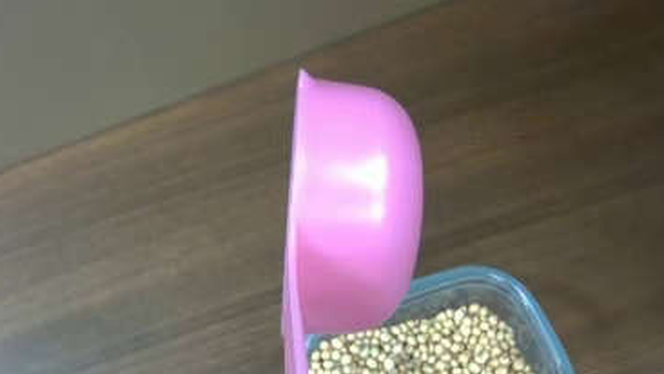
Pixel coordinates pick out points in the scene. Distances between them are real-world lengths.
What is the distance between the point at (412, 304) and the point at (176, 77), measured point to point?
32.1 centimeters
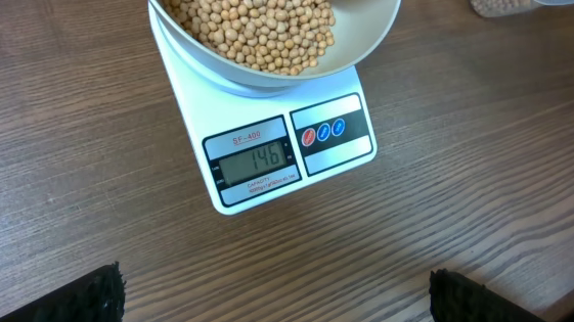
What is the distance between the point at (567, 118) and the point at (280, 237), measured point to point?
38.3 centimeters
